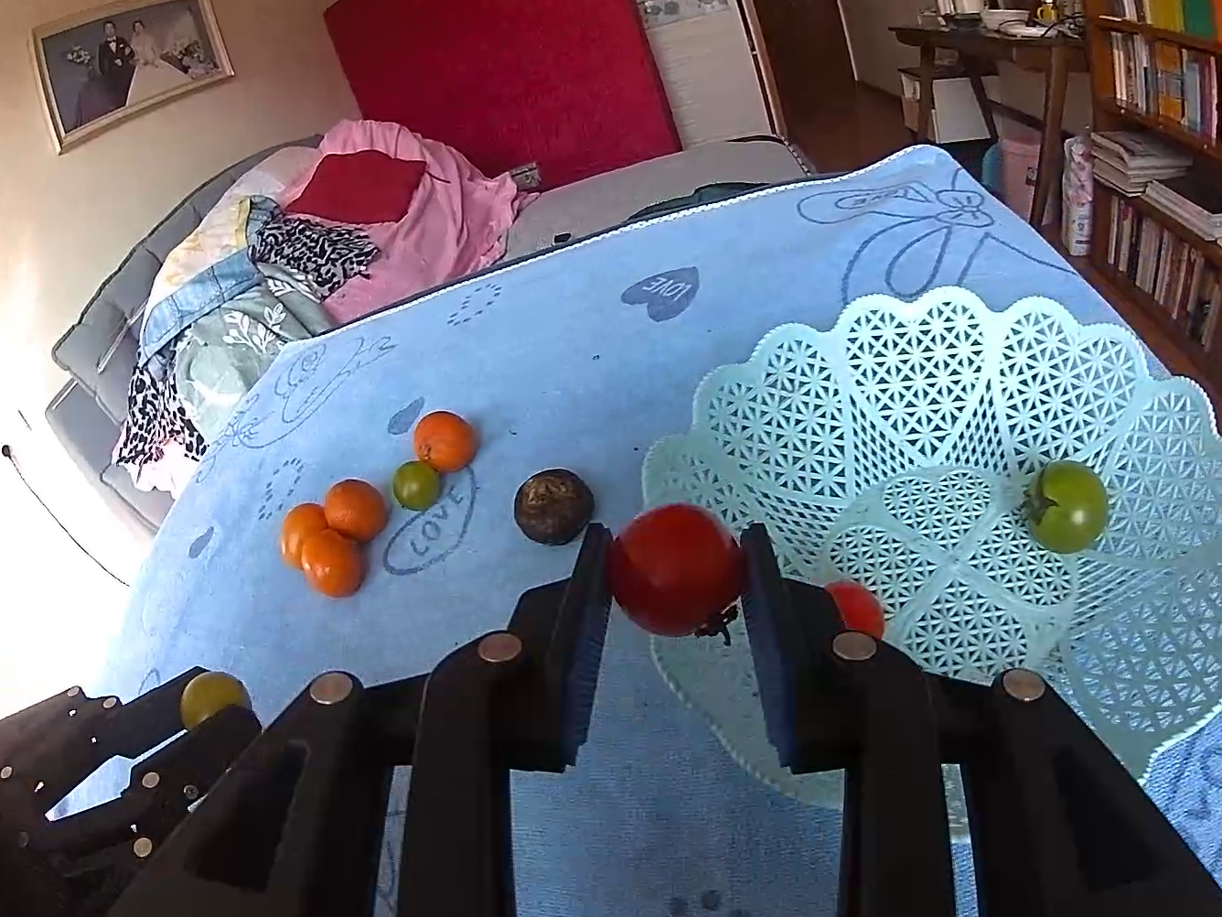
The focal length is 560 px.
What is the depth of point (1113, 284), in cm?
135.1
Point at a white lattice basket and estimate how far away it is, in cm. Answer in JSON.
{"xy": [888, 443], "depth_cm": 23.6}
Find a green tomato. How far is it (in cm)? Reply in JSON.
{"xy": [1066, 505], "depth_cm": 15.9}
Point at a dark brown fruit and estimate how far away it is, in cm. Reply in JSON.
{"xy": [552, 501], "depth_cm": 26.2}
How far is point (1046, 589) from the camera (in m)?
0.165
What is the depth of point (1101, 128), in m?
1.160
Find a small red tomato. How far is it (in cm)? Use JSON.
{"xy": [858, 609], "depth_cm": 16.6}
